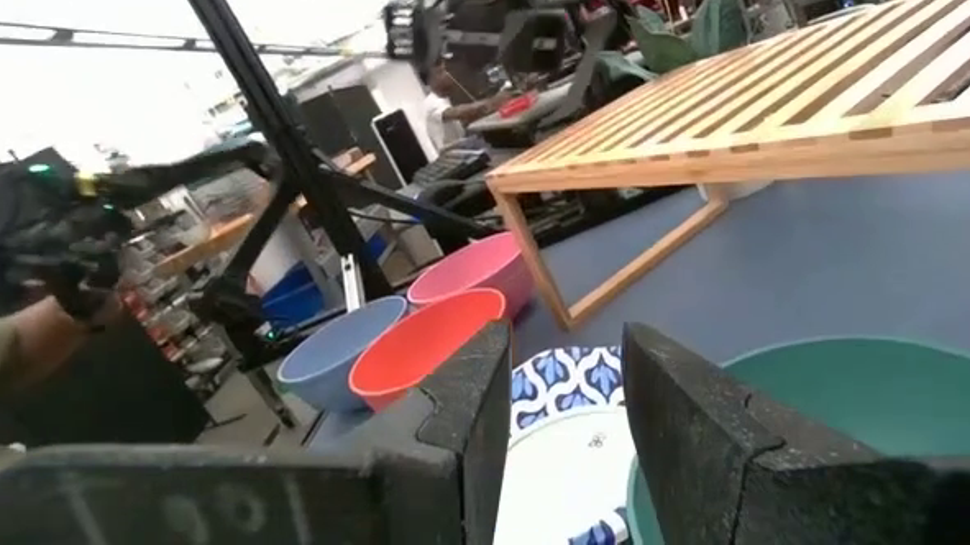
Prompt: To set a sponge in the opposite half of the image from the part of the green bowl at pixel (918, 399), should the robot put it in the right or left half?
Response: left

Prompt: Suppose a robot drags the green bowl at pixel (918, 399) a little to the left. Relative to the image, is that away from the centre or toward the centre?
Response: toward the centre

